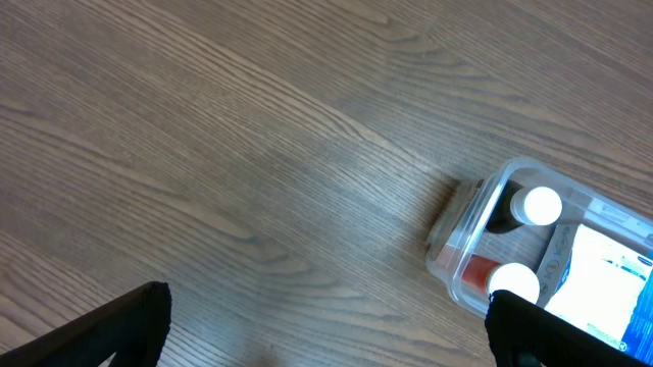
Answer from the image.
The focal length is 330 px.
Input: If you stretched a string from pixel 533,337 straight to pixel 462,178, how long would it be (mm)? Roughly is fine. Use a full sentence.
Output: distance from pixel 533,337 to pixel 462,178 is roughly 309 millimetres
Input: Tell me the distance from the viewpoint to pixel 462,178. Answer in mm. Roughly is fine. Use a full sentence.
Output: Along the camera's viewing axis, pixel 462,178 is 365 millimetres out.
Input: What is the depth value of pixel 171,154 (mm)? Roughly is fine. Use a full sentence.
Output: Pixel 171,154 is at a depth of 349 millimetres.
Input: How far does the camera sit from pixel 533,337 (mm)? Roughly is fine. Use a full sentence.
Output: By my estimate, pixel 533,337 is 75 millimetres from the camera.
